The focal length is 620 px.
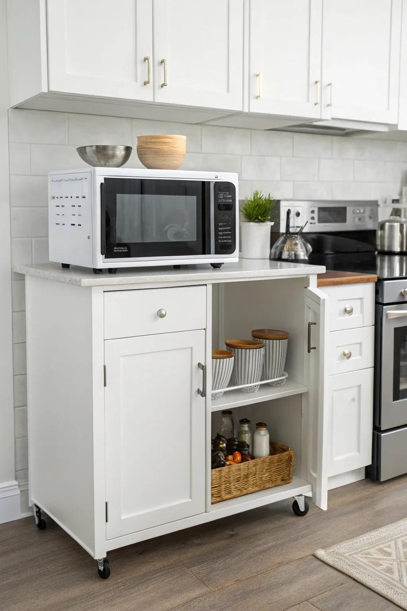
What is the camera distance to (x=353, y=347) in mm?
2504

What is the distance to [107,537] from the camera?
187cm

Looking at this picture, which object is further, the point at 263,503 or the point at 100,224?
the point at 263,503

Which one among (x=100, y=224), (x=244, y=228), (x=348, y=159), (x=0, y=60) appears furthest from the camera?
(x=348, y=159)

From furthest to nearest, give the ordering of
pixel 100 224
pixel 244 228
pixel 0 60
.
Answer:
pixel 244 228 → pixel 0 60 → pixel 100 224

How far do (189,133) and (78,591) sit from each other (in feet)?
5.79

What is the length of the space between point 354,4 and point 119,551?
2350 millimetres

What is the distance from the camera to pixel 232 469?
216 cm

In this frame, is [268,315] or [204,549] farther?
[268,315]

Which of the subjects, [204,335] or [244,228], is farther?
[244,228]

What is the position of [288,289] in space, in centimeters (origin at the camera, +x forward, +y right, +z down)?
(238, 33, -6)

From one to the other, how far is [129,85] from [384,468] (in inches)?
71.4

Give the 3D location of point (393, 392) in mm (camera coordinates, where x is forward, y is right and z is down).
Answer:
(2604, 792, 362)

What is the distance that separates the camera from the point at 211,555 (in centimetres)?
206

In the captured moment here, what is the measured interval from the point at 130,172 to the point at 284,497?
4.15ft

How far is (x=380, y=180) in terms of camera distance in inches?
131

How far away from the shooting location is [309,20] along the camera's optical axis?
247cm

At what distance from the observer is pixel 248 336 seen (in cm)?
262

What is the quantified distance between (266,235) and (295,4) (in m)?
0.91

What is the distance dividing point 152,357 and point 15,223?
29.9 inches

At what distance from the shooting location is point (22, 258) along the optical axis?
2266 mm

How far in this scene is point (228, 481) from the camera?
2.16m

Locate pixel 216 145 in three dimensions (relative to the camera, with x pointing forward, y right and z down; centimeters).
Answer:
(269, 5, -69)
